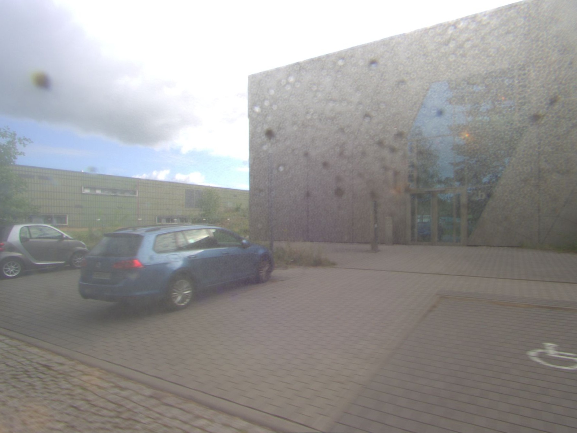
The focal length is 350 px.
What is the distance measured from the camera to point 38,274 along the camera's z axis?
11.1 metres

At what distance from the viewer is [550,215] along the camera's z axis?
1370 cm

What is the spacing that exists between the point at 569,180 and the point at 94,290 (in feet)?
53.3

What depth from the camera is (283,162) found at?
68.6ft

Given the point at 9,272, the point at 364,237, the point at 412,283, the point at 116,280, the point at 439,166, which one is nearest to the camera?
the point at 116,280

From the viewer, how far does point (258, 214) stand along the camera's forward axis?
21.9 m

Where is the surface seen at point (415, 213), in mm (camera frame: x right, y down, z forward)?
(7196, -165, 19613)

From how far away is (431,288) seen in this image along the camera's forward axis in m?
7.33

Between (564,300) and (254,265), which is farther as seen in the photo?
(254,265)

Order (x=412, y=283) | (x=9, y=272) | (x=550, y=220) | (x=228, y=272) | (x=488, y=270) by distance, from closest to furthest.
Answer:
(x=228, y=272), (x=412, y=283), (x=488, y=270), (x=9, y=272), (x=550, y=220)

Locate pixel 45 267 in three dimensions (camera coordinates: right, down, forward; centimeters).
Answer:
(-818, 168, 1248)

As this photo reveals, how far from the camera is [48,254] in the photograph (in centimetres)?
1160

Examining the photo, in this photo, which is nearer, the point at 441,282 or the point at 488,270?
the point at 441,282

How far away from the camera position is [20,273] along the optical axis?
36.4ft

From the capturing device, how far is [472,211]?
15.4 metres

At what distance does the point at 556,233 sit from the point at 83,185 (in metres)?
71.9

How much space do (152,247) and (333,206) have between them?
1374cm

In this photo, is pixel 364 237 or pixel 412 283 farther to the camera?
pixel 364 237

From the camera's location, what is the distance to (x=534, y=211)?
14.0m

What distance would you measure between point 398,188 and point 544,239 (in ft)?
21.0

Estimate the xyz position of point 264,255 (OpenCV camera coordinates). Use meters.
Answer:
(-0.61, 0.96, 9.09)

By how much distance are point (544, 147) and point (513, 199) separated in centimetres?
228

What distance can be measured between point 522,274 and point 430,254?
14.5 ft
